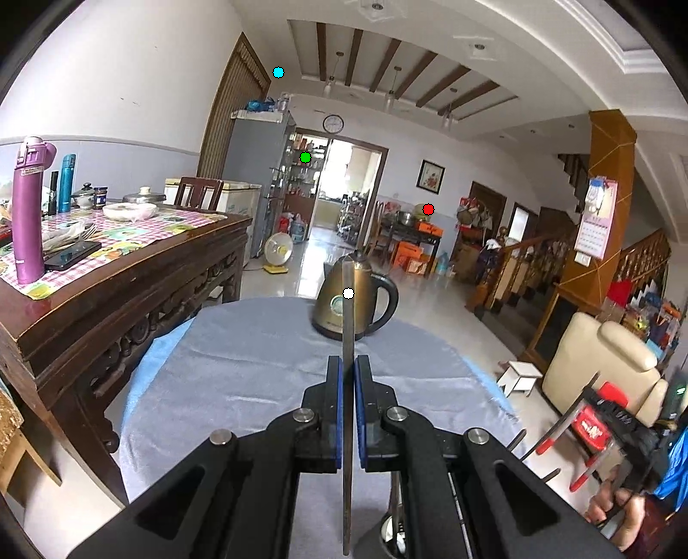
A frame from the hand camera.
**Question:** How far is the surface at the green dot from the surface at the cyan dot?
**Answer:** 1.65 m

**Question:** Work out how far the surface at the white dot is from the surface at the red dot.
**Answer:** 4.83 m

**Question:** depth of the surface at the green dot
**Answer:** 4.16 m

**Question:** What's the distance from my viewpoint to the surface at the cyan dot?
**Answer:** 2.77 m

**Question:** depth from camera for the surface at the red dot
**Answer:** 4.42 m

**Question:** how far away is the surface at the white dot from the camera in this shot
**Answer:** 0.12 m

